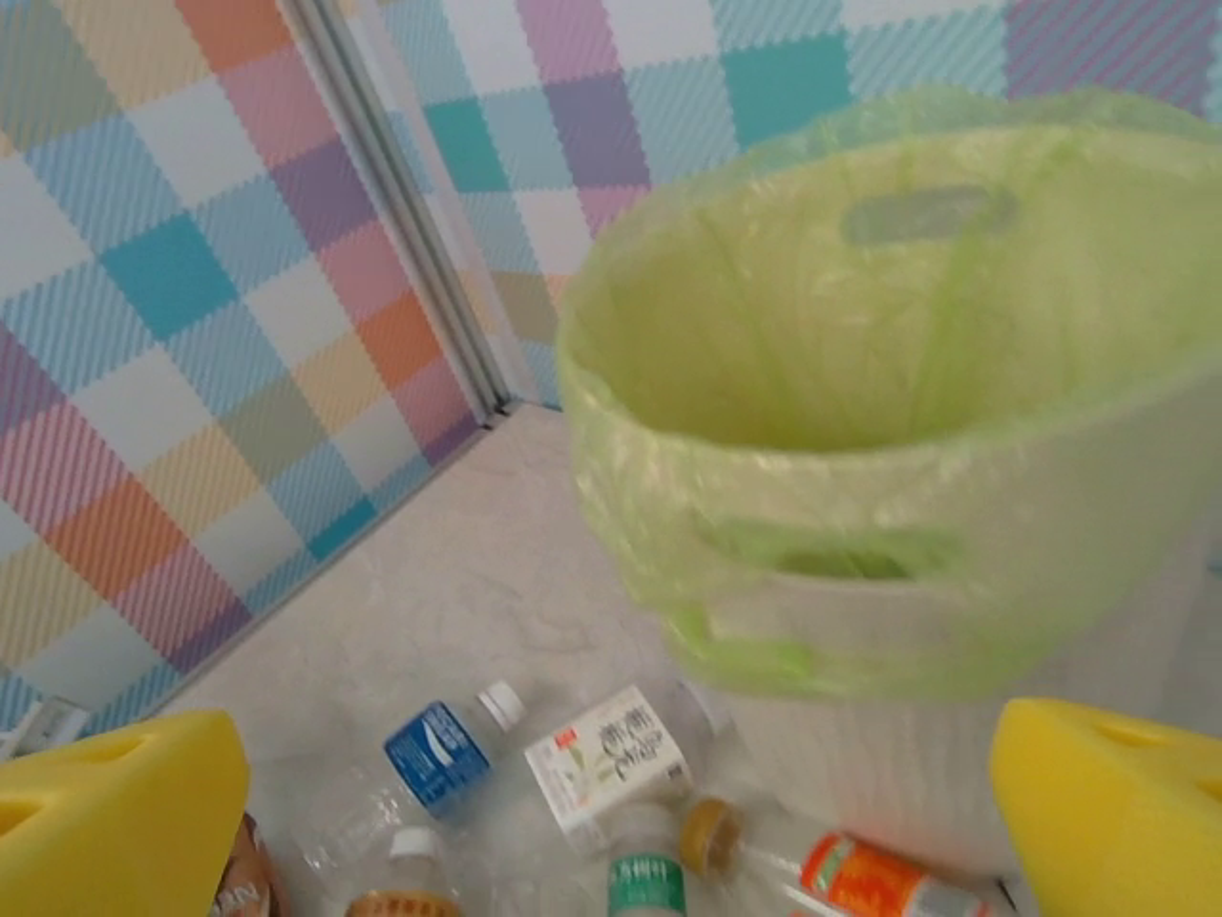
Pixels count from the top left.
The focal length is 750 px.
1. Left or right: which way does the bottle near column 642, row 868 travel to reach the blue label in this shot?
Left.
2. Would you say the blue label is wider than 0.062 m?
No.
